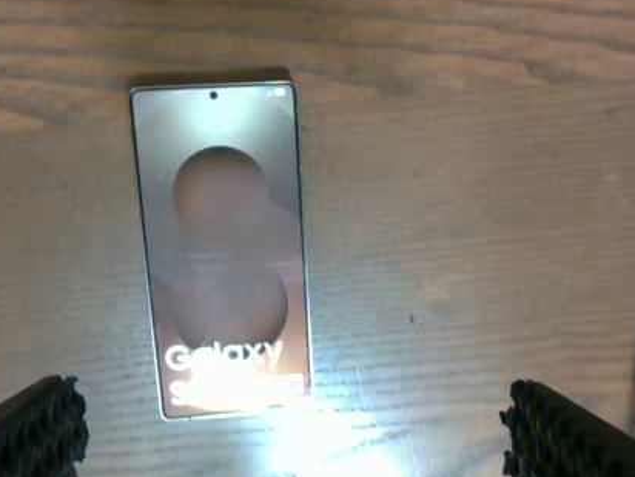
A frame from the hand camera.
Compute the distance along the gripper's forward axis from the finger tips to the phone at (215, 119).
6.2 inches.
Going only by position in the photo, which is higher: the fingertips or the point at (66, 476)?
The fingertips.
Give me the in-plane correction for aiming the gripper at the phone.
1.6 inches left, then 0.7 inches up.
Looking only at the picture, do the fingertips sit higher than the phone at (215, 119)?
No.
